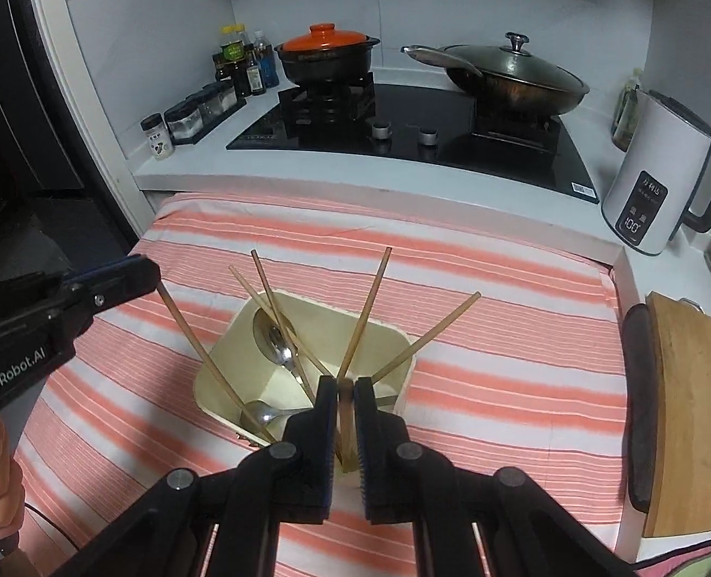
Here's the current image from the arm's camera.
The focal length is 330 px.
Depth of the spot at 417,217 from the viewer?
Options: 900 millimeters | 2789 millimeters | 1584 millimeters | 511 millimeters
511 millimeters
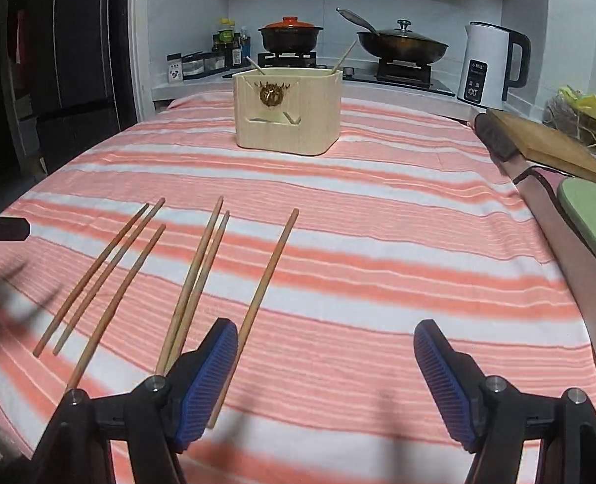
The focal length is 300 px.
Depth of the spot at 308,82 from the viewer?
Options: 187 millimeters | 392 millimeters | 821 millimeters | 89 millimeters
392 millimeters
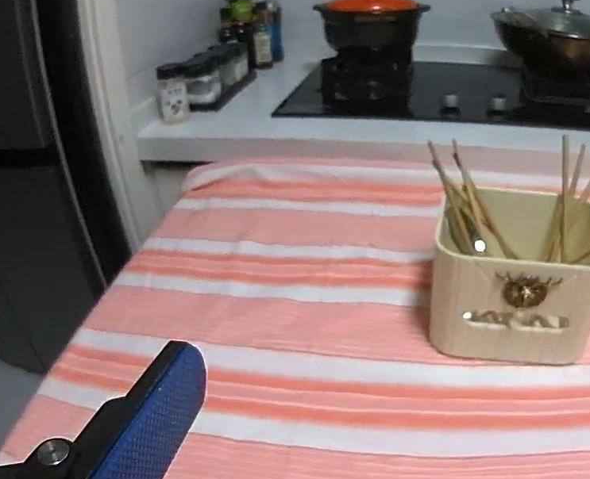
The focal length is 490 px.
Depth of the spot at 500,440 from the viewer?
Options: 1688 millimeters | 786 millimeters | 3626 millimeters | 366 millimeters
366 millimeters
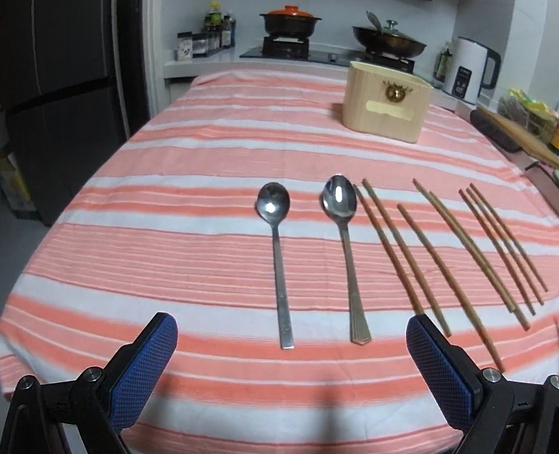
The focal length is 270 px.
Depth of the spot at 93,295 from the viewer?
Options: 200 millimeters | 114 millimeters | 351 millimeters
200 millimeters
